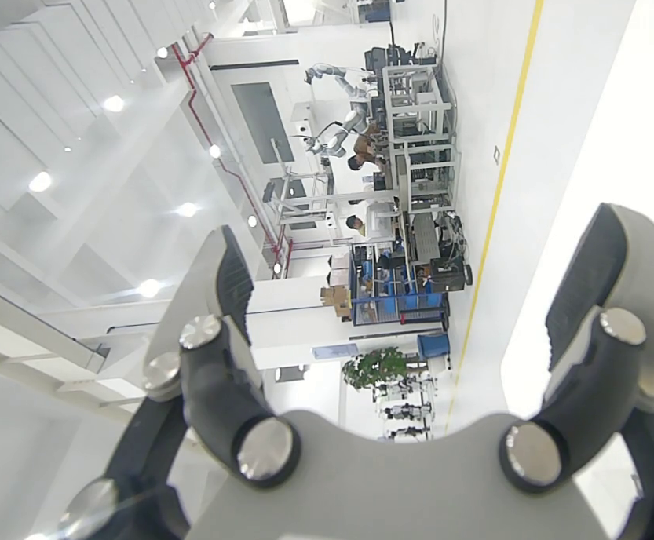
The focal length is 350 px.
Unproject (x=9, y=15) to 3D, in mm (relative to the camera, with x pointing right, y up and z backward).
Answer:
(-3367, 2818, -4157)

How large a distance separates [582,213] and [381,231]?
4323 mm

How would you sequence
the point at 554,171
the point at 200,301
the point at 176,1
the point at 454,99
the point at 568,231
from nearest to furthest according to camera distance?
the point at 200,301 < the point at 568,231 < the point at 554,171 < the point at 454,99 < the point at 176,1

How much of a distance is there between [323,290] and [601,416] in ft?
19.779

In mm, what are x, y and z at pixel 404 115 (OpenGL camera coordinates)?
(877, 1749, -3626)

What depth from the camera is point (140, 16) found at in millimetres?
4533

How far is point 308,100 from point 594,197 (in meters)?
6.870

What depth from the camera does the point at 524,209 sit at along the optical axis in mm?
2099

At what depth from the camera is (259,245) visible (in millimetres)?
8128

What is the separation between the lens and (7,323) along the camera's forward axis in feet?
15.928

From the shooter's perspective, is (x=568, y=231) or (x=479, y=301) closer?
(x=568, y=231)

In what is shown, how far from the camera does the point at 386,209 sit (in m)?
4.562

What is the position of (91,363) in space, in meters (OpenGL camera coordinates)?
(-3.071, -1.145, -5.968)

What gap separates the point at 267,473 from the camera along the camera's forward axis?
6.4cm

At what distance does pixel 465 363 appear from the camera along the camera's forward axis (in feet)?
15.660

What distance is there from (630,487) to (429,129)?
12.745 feet

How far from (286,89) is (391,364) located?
5356 mm

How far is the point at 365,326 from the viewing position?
6.091 meters

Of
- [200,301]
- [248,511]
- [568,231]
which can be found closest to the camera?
[248,511]

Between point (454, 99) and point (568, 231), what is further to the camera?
point (454, 99)

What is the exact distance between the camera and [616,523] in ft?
1.255

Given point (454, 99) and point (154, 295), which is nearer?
point (454, 99)

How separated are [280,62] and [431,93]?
3.808 metres
